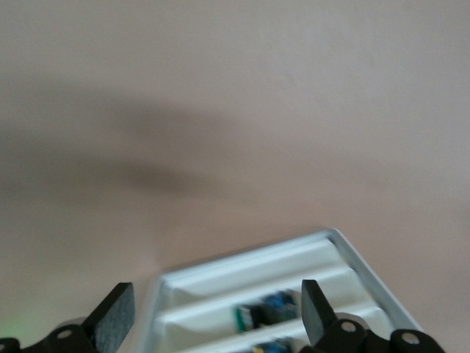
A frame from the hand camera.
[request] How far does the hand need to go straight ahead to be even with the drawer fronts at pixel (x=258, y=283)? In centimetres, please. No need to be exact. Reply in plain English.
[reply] To be level with the drawer fronts at pixel (x=258, y=283), the gripper must still advance 22 centimetres.
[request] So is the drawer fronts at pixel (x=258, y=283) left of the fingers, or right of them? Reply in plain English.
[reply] From the hand's current position, the drawer fronts at pixel (x=258, y=283) is to the right.
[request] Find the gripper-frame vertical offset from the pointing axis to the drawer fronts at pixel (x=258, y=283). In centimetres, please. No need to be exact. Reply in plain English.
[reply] The up/down offset of the drawer fronts at pixel (x=258, y=283) from the tool axis, in gripper coordinates, is 10 centimetres down.
